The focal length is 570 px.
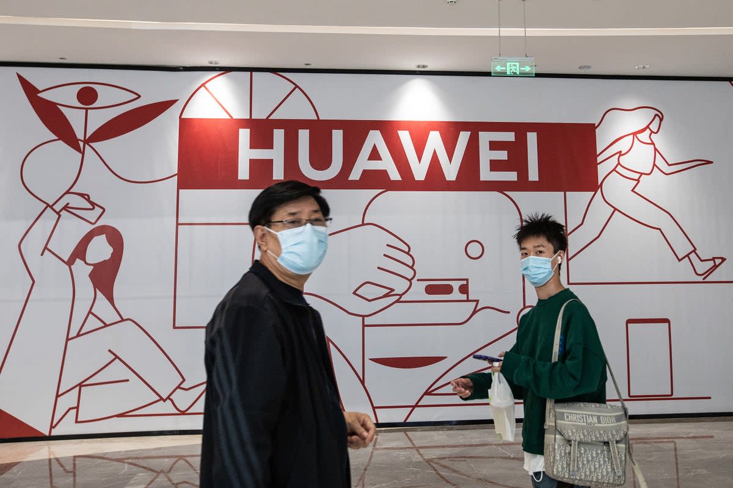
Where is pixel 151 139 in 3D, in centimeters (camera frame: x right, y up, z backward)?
(-198, 96, -523)

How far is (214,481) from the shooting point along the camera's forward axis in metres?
1.15

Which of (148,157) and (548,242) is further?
(148,157)

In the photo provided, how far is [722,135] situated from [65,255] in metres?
6.33

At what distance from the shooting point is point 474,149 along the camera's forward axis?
5430mm

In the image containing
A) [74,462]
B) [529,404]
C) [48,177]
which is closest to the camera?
[529,404]

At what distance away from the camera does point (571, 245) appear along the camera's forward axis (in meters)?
5.38

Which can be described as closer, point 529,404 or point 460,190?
point 529,404

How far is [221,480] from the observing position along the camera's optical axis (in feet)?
3.75

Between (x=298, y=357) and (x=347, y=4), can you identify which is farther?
(x=347, y=4)

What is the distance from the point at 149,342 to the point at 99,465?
1.17 metres

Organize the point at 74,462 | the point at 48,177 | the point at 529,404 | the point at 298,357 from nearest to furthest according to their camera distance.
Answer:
the point at 298,357 → the point at 529,404 → the point at 74,462 → the point at 48,177

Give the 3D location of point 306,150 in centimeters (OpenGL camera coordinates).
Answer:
(-56, 87, -531)

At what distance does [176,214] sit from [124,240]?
511 mm

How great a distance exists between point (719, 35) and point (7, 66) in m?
6.29

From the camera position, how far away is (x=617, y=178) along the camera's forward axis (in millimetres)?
5480

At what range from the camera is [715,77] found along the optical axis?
568cm

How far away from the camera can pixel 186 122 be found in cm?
525

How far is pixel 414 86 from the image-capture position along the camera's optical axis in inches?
215

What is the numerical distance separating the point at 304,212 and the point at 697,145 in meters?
5.37

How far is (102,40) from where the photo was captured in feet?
15.7

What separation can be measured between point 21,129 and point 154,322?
212 centimetres

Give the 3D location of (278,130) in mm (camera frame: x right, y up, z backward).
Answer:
(-817, 1055, -5289)
